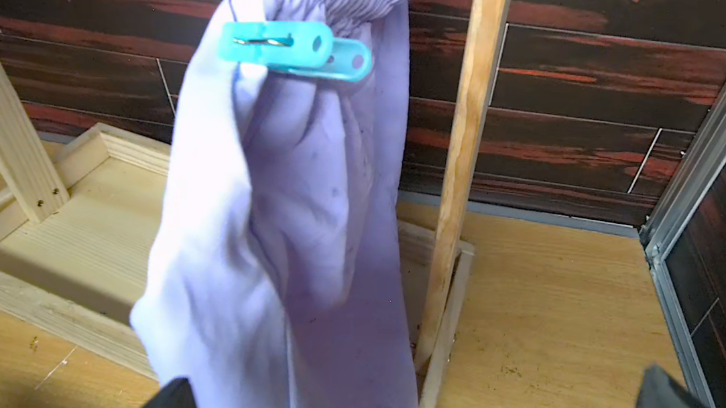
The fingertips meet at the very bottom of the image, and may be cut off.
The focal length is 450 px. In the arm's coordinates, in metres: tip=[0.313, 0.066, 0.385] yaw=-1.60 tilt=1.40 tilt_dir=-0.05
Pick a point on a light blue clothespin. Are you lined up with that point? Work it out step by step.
Light blue clothespin: at (294, 53)
Spot straight below the gripper: below the picture
Error right in the picture ≈ -0.041 m
Error up in the picture ≈ 0.089 m
Picture right, in the arm's axes = (cos(yaw), sin(yaw)) = (cos(-1.60), sin(-1.60)) = (-0.029, -1.000)
Picture up, in the arm's axes = (-sin(yaw), cos(yaw)) = (1.000, -0.029)
Move = error right * picture right + error up * picture up = -0.041 * (-0.029, -1.000) + 0.089 * (1.000, -0.029) = (0.090, 0.038) m
Goal = tip + move = (0.313, 0.066) + (0.090, 0.038) = (0.403, 0.104) m
Distance to move = sqrt(0.090^2 + 0.038^2) = 0.098 m
Lined up (within 0.02 m)? 0.098 >= 0.02, so no
